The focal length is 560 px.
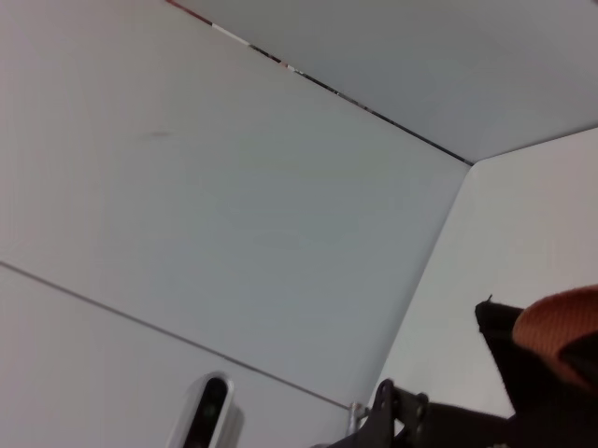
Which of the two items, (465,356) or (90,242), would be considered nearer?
(465,356)

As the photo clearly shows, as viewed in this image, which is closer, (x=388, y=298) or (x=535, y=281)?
(x=535, y=281)

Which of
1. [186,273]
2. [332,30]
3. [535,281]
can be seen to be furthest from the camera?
[186,273]

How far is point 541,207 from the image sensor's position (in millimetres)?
624

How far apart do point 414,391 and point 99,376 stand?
404 millimetres

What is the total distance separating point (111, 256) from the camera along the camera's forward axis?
746 mm

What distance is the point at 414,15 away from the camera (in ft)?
1.91

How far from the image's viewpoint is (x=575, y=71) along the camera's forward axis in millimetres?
557

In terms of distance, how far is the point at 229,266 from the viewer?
778 millimetres

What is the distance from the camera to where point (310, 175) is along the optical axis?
2.627 feet

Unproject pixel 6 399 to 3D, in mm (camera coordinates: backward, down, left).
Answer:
(-723, 221, 379)

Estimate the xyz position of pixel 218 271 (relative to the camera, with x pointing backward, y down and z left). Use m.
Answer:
(-0.775, 0.063, 0.119)

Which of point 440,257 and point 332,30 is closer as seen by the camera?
point 332,30

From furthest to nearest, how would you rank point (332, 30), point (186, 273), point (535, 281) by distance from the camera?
1. point (186, 273)
2. point (332, 30)
3. point (535, 281)

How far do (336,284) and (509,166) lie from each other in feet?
0.92

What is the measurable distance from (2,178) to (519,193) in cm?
64.0

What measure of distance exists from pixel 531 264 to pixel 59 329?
0.58 meters

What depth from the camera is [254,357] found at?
78.5cm

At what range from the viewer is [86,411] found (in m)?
0.74

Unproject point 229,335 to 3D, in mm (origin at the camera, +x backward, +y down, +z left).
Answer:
(-778, 152, 104)

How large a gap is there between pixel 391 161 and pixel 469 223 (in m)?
0.14

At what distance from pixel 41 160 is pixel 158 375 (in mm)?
319

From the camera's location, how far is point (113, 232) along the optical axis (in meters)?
0.75
